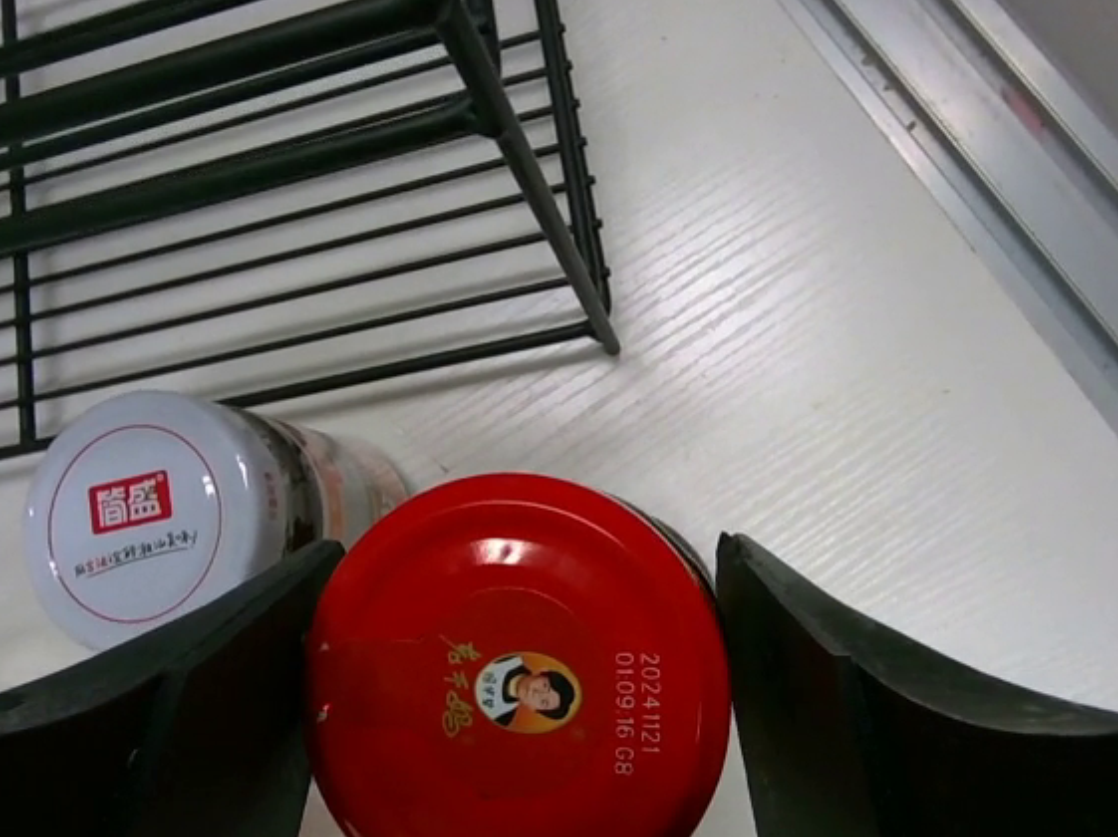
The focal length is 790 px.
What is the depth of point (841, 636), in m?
0.093
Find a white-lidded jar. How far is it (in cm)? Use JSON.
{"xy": [132, 517], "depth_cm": 17.5}
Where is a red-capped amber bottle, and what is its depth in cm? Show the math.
Location: (517, 716)
Opposite edges: (307, 699), (728, 699)
Size in pixels = 728 - 307 = 421 px
True size ~ 6.1 cm
Depth = focal length * true size / size in pixels = 790 * 6.1 / 421 = 11.4 cm
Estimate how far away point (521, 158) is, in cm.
13.7
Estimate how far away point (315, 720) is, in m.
0.115
